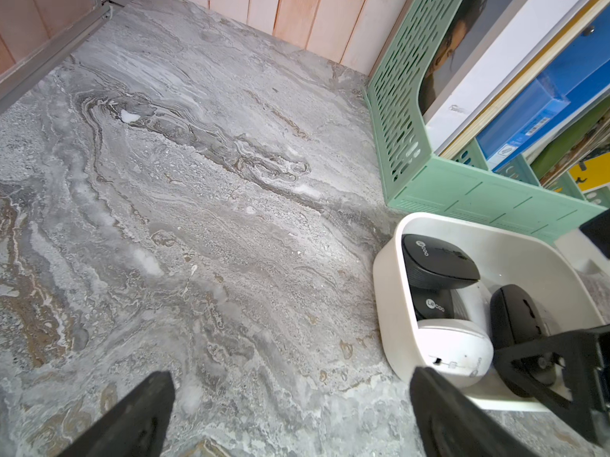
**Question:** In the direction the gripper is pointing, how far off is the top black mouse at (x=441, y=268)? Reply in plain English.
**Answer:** 146 mm or so.

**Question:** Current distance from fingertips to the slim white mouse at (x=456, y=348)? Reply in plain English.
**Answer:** Roughly 198 mm.

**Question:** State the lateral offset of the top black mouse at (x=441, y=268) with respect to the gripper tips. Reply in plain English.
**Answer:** Maybe 145 mm to the right.

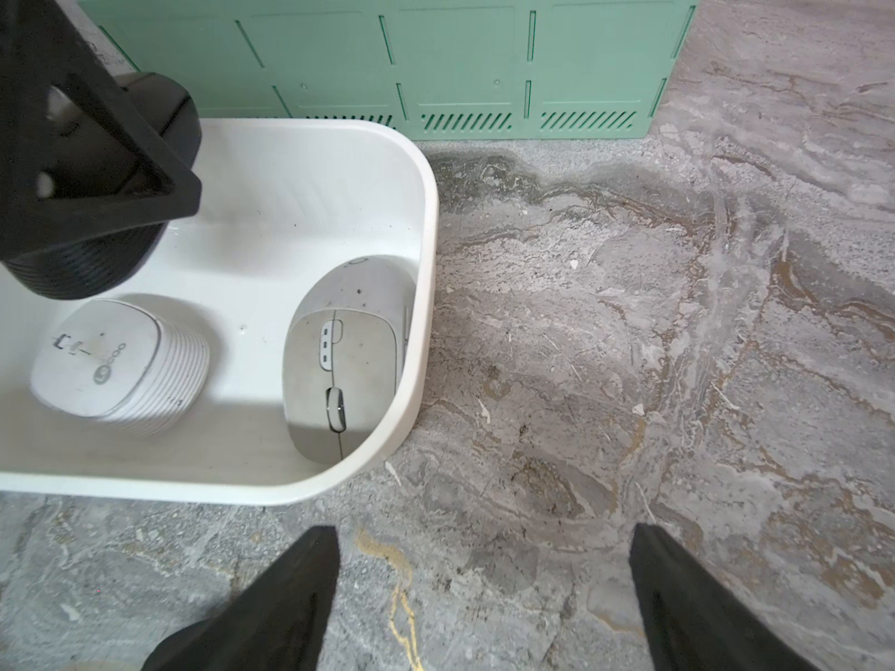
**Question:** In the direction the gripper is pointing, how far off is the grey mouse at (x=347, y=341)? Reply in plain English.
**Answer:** 92 mm or so.

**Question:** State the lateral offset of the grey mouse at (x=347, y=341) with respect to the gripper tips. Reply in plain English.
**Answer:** Maybe 71 mm to the left.

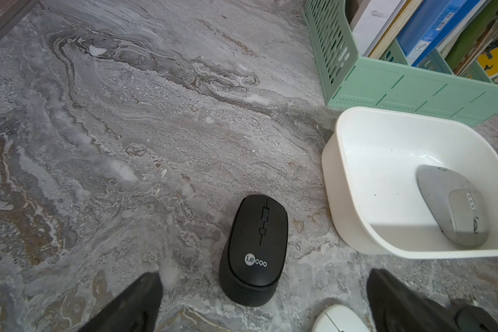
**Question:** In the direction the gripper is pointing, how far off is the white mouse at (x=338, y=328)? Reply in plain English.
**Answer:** 48 mm or so.

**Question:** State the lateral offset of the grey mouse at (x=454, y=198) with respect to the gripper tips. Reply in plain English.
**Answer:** Maybe 238 mm to the right.

